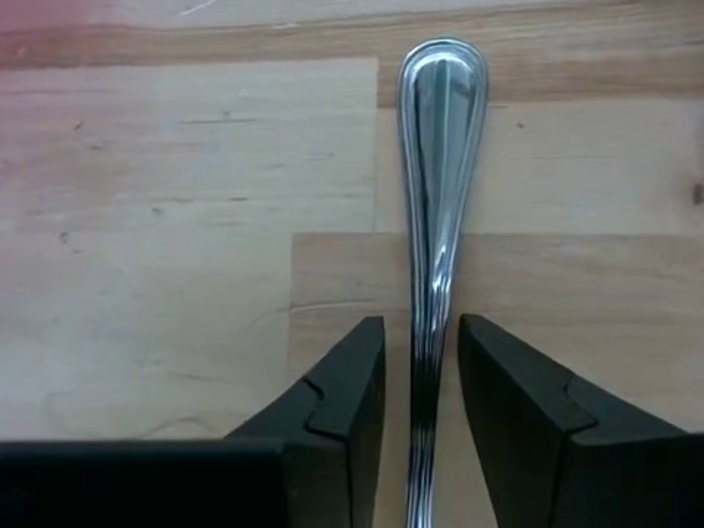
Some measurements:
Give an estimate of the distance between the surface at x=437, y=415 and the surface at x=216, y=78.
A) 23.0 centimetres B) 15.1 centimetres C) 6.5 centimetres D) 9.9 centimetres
D
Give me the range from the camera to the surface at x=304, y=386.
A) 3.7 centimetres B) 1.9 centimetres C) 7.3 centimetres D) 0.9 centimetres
C
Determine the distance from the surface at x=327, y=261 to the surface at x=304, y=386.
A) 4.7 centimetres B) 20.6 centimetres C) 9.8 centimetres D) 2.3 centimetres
A
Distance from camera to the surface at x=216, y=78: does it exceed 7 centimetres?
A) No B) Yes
B
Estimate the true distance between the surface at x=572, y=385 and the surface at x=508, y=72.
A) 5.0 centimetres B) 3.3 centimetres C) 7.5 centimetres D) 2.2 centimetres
C
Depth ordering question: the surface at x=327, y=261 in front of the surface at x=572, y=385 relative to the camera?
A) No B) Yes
A
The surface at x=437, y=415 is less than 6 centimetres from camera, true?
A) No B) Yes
A
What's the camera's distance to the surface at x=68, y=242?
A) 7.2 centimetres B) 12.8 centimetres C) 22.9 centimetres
B
